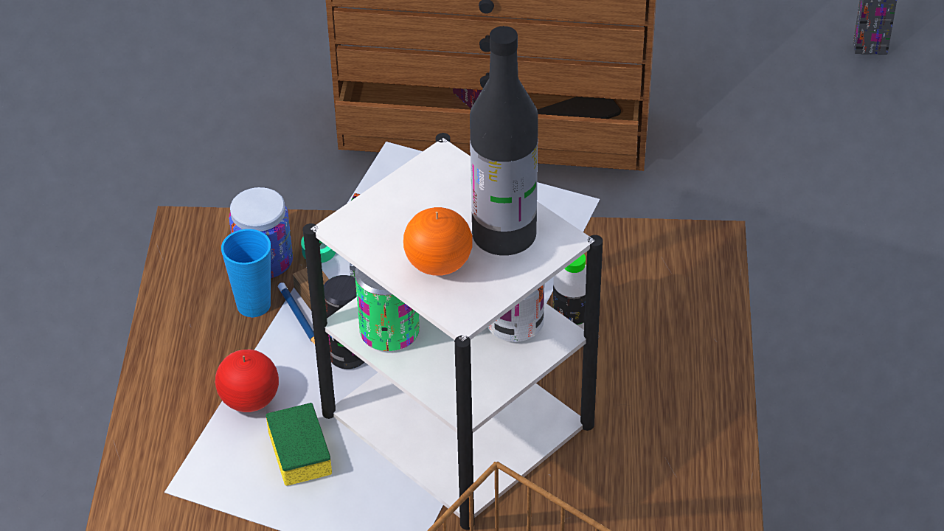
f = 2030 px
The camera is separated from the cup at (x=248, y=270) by 2.7 meters.
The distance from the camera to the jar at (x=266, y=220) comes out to 2.7 meters.
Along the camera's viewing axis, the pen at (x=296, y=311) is 2.8 meters out.
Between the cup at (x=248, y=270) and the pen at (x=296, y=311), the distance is 0.1 meters.
